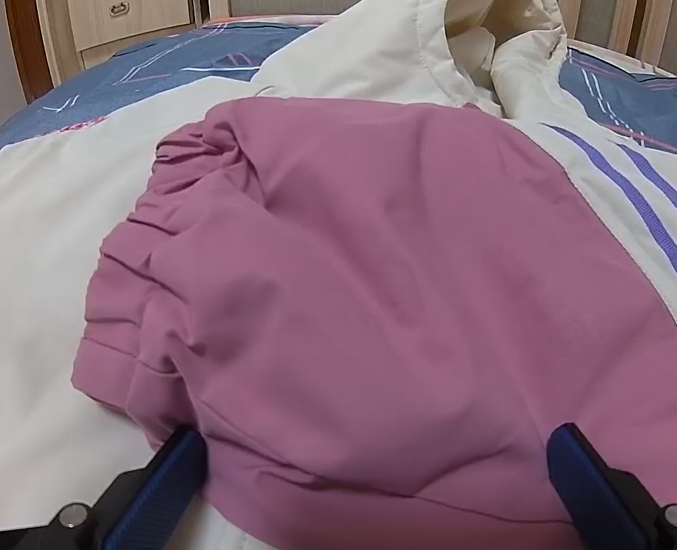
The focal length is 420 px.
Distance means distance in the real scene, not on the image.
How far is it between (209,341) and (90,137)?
0.19m

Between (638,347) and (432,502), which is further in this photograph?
(638,347)

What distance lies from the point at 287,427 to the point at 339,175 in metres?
0.07

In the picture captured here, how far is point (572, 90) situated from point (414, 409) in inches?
19.47

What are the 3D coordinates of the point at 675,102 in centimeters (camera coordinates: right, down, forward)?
(49.5, -28.0, 43.1)

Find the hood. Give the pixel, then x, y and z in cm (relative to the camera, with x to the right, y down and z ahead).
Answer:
(496, 23), at (16.0, -27.4, 36.2)

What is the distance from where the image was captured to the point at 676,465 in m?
0.08

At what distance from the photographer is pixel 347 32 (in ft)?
0.74

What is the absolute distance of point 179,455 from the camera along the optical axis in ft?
0.28

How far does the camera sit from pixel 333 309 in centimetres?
9.9

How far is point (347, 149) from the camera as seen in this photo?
0.13 m

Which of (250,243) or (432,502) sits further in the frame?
(250,243)

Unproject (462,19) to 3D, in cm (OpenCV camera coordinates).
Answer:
(10.5, -23.4, 31.3)

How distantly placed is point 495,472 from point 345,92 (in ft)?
0.65

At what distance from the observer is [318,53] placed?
0.23m

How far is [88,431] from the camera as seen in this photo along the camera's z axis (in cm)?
9.8

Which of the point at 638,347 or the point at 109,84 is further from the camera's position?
the point at 109,84

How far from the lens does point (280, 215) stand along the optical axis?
12.1 centimetres
